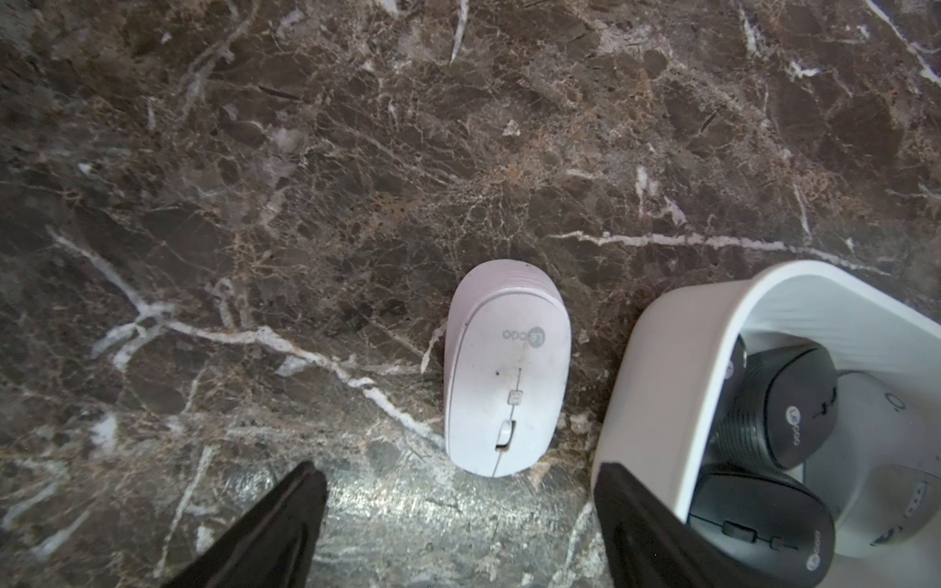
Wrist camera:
Please check if the fingers are aligned to the white mouse at (507,339) within 0.42 in.
No.
In the direction the gripper is pointing, how far off is the white mouse at (507,339)? Use inches.
2 in.
How far must the fingertips go to be at the black mouse at (779,421)? Use inches.
7 in.
